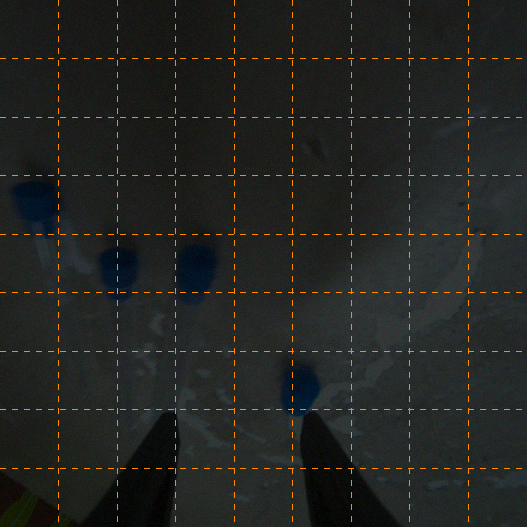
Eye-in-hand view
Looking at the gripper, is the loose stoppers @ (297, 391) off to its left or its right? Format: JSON {"value": "right"}
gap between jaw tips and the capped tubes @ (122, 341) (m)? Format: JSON {"value_m": 0.106}
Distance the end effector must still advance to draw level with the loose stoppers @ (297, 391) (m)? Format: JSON {"value_m": 0.035}
